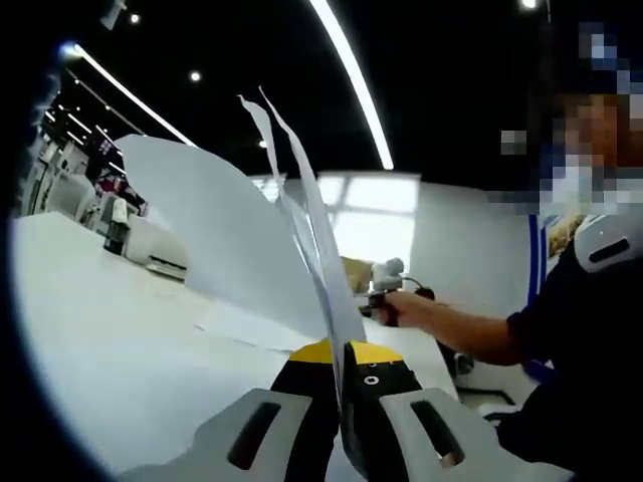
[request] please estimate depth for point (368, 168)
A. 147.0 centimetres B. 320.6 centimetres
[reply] B.
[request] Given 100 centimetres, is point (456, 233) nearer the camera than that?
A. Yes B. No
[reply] B.
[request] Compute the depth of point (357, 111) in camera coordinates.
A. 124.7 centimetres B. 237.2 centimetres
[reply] B.
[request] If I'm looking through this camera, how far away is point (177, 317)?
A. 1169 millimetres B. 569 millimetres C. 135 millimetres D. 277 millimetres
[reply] D.
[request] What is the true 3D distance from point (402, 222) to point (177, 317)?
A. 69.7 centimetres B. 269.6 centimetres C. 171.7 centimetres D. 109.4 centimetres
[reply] B.
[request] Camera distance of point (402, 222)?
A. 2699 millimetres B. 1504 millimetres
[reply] A.
